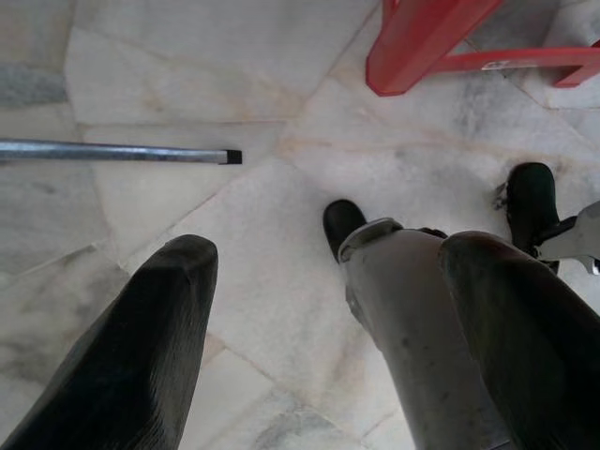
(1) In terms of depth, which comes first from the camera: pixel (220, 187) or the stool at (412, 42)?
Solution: The stool at (412, 42)
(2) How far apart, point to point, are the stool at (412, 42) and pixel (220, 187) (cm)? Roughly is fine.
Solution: Approximately 35 cm
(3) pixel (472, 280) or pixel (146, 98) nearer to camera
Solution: Pixel (472, 280)
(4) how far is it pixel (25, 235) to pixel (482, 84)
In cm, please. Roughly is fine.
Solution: Approximately 78 cm
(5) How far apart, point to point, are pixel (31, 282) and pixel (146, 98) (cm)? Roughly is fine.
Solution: Approximately 37 cm
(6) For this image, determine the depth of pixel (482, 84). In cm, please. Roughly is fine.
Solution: Approximately 60 cm
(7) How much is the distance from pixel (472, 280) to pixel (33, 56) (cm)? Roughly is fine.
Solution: Approximately 74 cm
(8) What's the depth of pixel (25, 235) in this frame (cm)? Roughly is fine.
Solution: Approximately 62 cm
